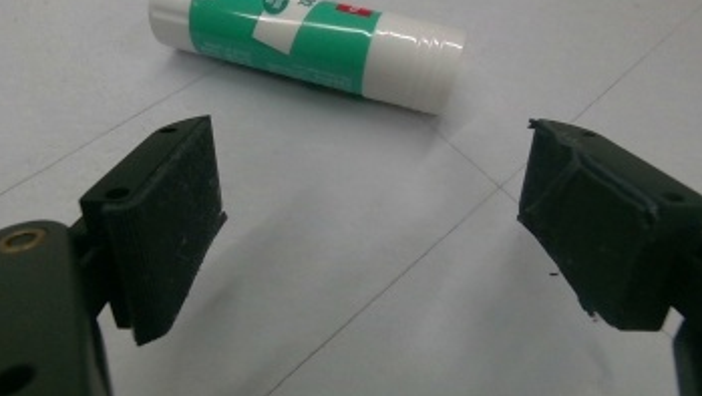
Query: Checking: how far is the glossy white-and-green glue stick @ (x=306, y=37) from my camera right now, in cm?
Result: Its depth is about 12.6 cm.
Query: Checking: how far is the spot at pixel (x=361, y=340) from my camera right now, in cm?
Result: Its depth is about 11.0 cm.
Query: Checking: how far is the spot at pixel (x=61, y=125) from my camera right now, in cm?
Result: Its depth is about 13.5 cm.
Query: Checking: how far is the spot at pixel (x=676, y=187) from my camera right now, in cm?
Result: Its depth is about 7.3 cm.
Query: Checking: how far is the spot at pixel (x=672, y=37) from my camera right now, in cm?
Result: Its depth is about 15.6 cm.
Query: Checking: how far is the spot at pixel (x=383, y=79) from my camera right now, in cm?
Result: Its depth is about 12.7 cm.
